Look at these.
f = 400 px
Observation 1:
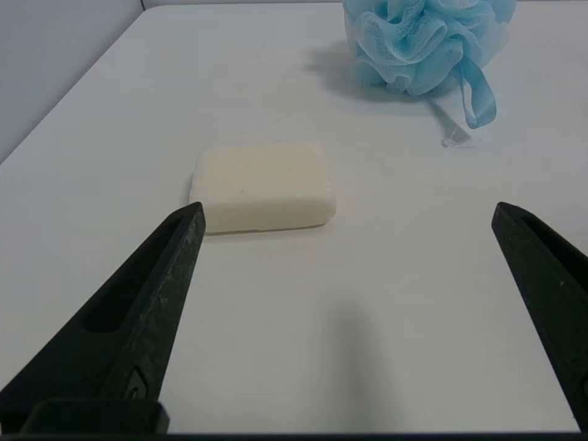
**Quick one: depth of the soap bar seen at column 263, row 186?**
23.2 cm

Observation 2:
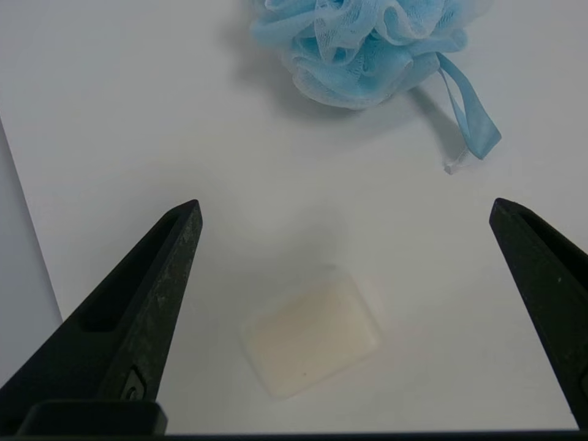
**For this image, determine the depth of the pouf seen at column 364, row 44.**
22.5 cm

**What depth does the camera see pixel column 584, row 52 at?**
24.5 cm

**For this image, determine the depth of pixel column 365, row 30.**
21.2 cm

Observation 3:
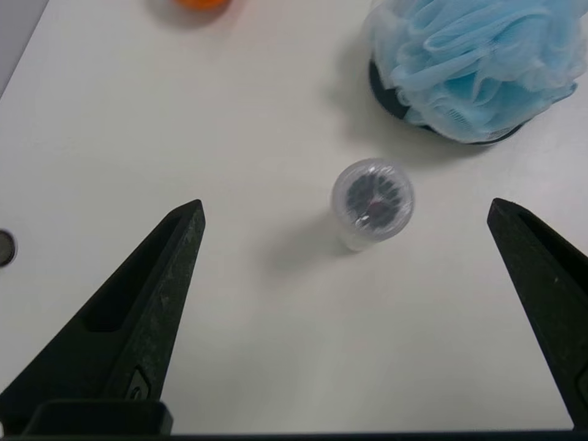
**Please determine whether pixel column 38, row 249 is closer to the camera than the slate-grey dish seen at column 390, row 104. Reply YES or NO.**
NO

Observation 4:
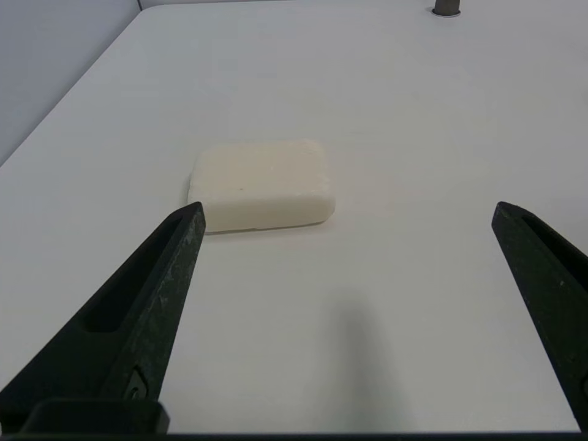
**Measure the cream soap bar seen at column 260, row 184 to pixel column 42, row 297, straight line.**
13.3 cm

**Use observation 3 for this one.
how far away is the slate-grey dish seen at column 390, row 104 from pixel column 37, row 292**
35.9 cm

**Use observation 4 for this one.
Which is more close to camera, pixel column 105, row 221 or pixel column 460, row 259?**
pixel column 460, row 259

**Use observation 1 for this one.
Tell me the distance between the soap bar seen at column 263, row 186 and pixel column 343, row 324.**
9.1 cm

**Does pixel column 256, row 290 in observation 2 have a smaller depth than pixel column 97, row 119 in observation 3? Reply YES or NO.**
YES

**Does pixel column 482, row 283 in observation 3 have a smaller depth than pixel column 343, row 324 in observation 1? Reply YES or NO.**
NO

